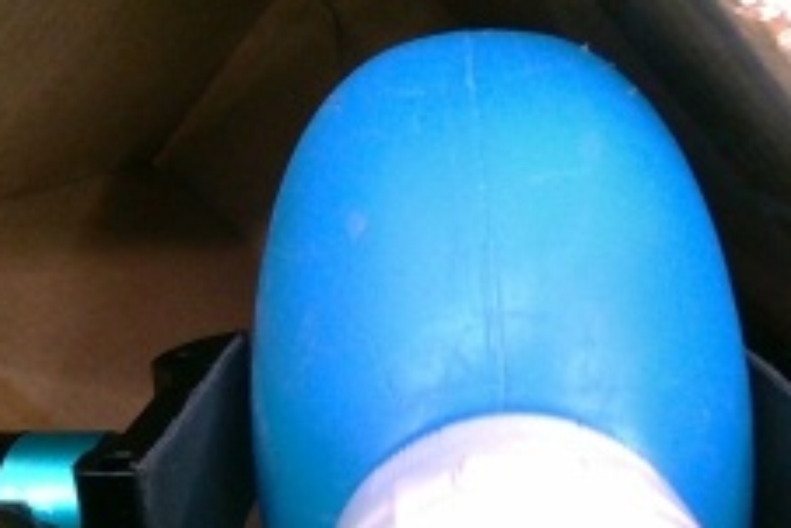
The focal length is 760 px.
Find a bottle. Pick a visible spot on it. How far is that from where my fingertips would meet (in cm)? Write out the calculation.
Where the fingertips would meet: pixel (478, 421), depth ≈ 11.4 cm
Bottle: pixel (425, 222), depth ≈ 7.6 cm
Ahead = object depth − fingertip depth = 7.6 − 11.4 = -3.8 cm
Right of the fingertips ≈ -0.8 cm
Down from the fingertips ≈ -2.2 cm
Total distance = √(ahead² + right² + down²) = √((-3.8)² + (-0.8)² + (-2.2)²) = 4.5 cm
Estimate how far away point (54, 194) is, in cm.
15.7
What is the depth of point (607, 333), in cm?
7.2
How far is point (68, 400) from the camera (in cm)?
11.2
